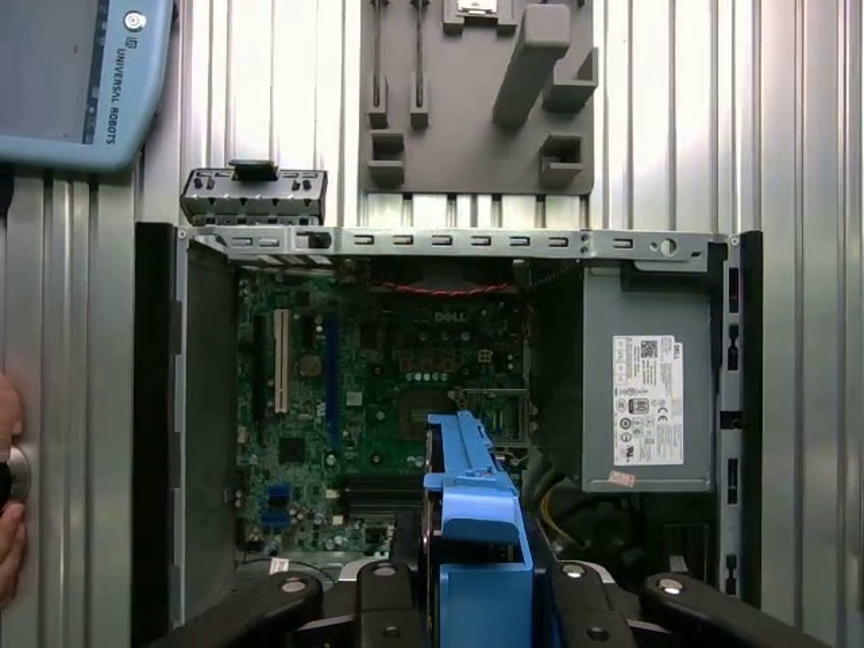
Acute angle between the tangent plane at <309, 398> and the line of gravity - 87°
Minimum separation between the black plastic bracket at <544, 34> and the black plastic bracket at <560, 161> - 0.02 metres
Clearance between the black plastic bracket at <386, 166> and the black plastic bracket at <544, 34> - 0.08 metres
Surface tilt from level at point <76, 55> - 0°
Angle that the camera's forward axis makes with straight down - 2°
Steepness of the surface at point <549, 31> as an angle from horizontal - 5°
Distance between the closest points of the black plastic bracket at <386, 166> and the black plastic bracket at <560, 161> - 0.12 metres
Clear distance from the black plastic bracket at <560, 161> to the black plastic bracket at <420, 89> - 0.10 metres
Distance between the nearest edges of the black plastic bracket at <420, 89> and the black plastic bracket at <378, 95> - 0.02 metres
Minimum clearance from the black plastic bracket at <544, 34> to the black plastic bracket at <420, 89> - 0.06 metres
